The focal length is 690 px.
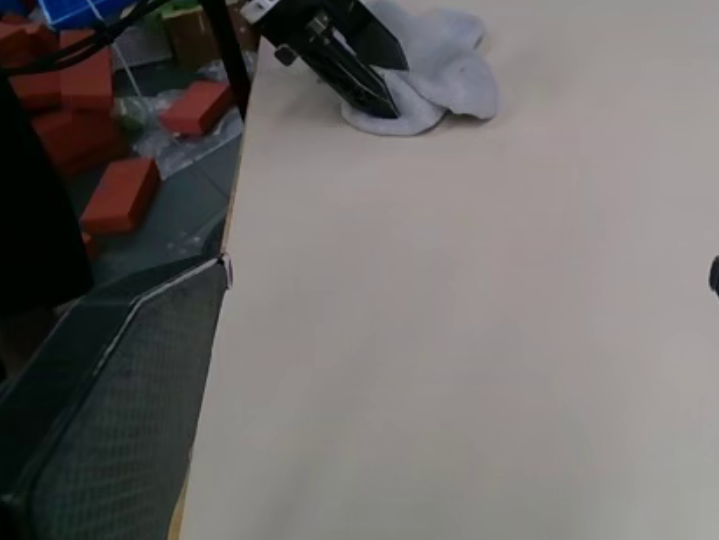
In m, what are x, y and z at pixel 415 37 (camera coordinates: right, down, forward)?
(0.039, -0.166, 0.472)

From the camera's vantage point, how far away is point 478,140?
42.8 centimetres

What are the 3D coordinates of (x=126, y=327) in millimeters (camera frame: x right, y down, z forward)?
(-24, 6, 74)

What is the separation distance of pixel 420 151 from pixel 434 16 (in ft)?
0.459

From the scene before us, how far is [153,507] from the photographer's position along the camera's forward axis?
0.262 ft

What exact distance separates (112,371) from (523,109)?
413 millimetres

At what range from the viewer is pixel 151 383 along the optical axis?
79mm

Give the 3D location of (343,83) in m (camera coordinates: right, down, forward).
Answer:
(-0.010, -0.121, 0.433)

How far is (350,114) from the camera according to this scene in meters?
0.465

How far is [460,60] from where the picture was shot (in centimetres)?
44.6

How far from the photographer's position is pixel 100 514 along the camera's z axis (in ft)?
0.220

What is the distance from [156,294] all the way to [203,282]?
0.057 feet

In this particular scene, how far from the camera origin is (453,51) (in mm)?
454

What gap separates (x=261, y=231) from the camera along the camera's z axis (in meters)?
0.409

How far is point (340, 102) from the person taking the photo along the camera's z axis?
497 mm
